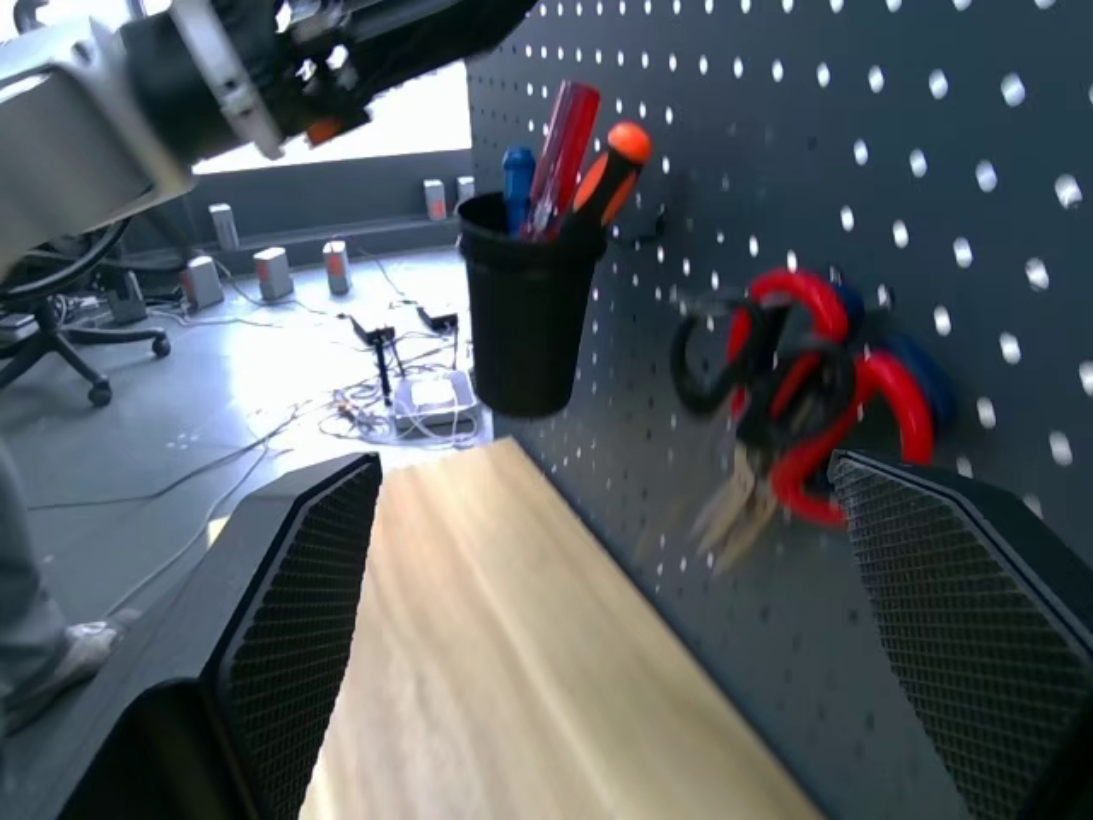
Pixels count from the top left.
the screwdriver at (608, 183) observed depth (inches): 12.1
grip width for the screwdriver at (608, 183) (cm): 2.0
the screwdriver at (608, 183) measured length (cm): 5.3
